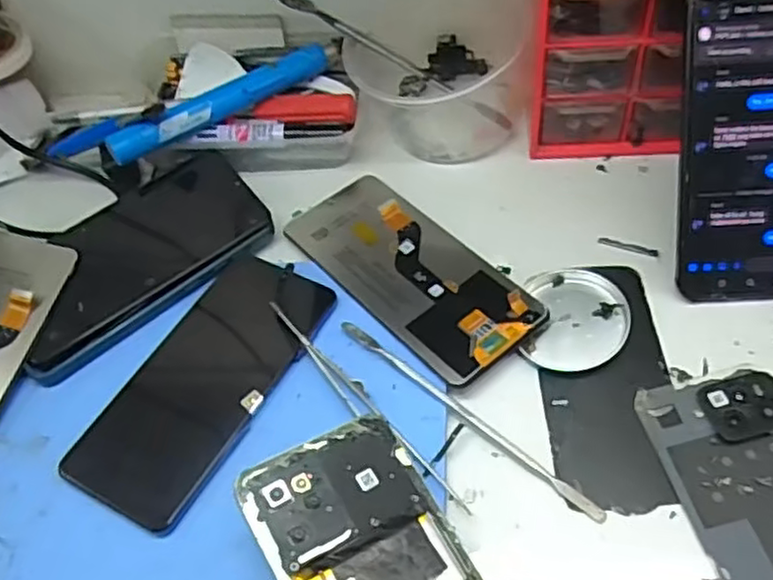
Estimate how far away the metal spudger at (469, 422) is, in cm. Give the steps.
Endpoints: (342, 323), (605, 521)
Actual size ≈ 17.0 cm
Size in pixels = √((605 - 342)² + (521 - 323)²) = 329 px
Focal length ≈ 690 px
Depth = focal length · actual size / size in pixels = 690 · 17.0 / 329 = 35.7 cm
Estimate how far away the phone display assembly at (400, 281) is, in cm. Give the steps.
Endpoints: (330, 195), (504, 353)
Actual size ≈ 14.0 cm
Size in pixels = √((504 - 330)² + (353 - 195)²) = 235 px
Depth = focal length · actual size / size in pixels = 690 · 14.0 / 235 = 41.1 cm
